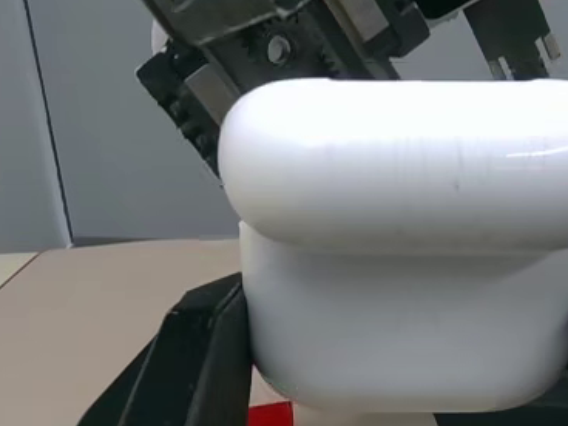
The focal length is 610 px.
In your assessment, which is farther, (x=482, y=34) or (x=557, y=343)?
(x=482, y=34)

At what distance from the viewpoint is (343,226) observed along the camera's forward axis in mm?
74

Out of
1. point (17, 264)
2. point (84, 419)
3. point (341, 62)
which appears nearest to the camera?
point (84, 419)

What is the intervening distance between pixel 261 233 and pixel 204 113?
0.073 metres

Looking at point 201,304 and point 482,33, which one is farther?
point 482,33

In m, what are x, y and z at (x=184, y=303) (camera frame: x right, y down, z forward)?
(-0.014, 0.013, 0.087)

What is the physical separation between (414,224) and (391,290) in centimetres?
1.5

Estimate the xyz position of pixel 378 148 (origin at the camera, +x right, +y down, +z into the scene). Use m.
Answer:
(0.011, -0.007, 0.070)

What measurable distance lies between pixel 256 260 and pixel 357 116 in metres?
0.028

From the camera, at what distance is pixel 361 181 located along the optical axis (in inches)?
2.78

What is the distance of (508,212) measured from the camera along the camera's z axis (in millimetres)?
70

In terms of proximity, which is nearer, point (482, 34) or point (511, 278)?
point (511, 278)

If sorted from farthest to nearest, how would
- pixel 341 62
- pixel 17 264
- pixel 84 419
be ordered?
1. pixel 17 264
2. pixel 341 62
3. pixel 84 419

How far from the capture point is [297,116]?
0.237ft

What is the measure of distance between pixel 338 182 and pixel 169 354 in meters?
0.029

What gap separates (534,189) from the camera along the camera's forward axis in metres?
0.068

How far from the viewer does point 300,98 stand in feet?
0.242

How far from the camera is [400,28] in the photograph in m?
0.148

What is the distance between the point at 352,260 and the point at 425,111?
0.077 feet

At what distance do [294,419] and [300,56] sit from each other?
0.279 metres

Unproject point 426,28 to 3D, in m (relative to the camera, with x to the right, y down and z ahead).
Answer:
(0.034, -0.044, 0.146)

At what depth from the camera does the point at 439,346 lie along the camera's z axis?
0.084m

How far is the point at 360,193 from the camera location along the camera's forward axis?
71 millimetres
